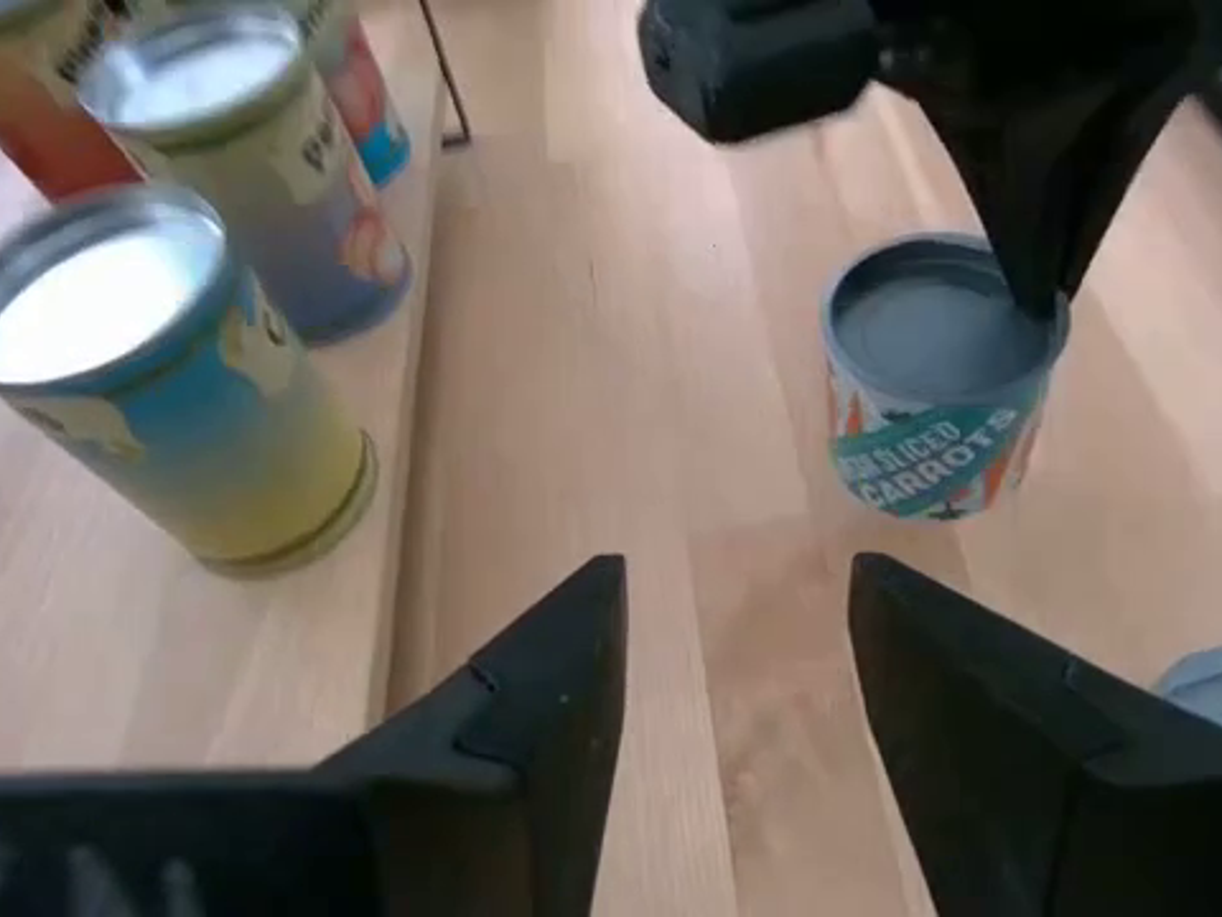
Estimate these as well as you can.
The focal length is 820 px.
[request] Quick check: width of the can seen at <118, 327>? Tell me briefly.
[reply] To grasp the can seen at <118, 327>, the gripper must open about 6.5 centimetres.
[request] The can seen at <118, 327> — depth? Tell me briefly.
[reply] The depth of the can seen at <118, 327> is 19.4 centimetres.
